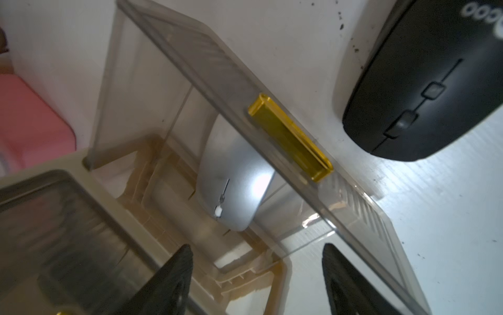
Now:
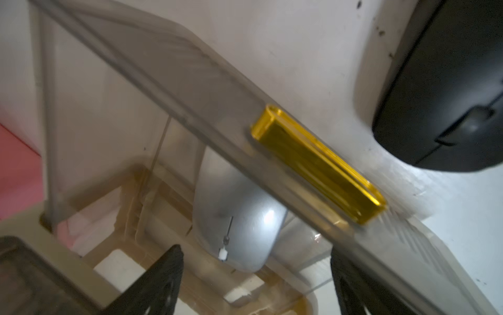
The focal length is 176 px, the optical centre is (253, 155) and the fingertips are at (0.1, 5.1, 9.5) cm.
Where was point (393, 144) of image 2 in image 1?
[356, 135]
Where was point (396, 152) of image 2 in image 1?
[359, 142]
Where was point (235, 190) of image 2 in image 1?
[233, 157]
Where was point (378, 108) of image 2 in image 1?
[347, 105]
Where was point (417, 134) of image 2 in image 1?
[372, 127]
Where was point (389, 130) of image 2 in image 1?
[353, 124]
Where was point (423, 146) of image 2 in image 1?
[376, 137]
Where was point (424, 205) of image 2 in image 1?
[381, 189]
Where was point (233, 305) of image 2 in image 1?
[221, 270]
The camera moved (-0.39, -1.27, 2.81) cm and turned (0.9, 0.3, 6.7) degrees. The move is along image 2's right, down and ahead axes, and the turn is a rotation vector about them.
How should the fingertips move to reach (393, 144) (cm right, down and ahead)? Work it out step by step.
In image 1: (356, 135)
Lens distortion: small
Corrected for the turn = (356, 135) rotated by (-0.9, -0.3, -6.7) degrees = (352, 126)
Shift in x = 352 - 393 = -41 px
Pixels from centre = 352 - 253 = 99 px
Depth = (focal length × move right - pixels from centre × move ahead) / shift = (176 × (-0.39) - 99 × 2.81) / (-41) = (-68.64 - 278.19) / (-41) = -346.83 / (-41) = 8.5 cm
Right of the camera = (x - centre x) × depth / focal length = (393 - 253) × 8.5 / 176 = 6.8 cm
Down from the camera = (y - centre y) × depth / focal length = (144 - 155) × 8.5 / 176 = -0.5 cm
Offset = (right, down, depth) - fingertips = (6.8, -0.5, 8.5) - (0.1, 5.1, 9.5) = (6.7, -5.6, -1.0) cm
Would closing now pinch that exact spot? no
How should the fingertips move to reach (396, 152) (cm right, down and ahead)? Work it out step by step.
In image 1: (359, 142)
Lens distortion: small
Corrected for the turn = (359, 142) rotated by (-0.9, -0.3, -6.7) degrees = (356, 133)
Shift in x = 356 - 396 = -40 px
Pixels from centre = 356 - 253 = 103 px
Depth = (focal length × move right - pixels from centre × move ahead) / shift = (176 × (-0.39) - 103 × 2.81) / (-40) = (-68.64 - 289.43) / (-40) = -358.07 / (-40) = 9.0 cm
Right of the camera = (x - centre x) × depth / focal length = (396 - 253) × 9.0 / 176 = 7.3 cm
Down from the camera = (y - centre y) × depth / focal length = (152 - 155) × 9.0 / 176 = -0.2 cm
Offset = (right, down, depth) - fingertips = (7.3, -0.2, 9.0) - (0.1, 5.1, 9.5) = (7.2, -5.3, -0.5) cm
Would closing now pinch that exact spot? no
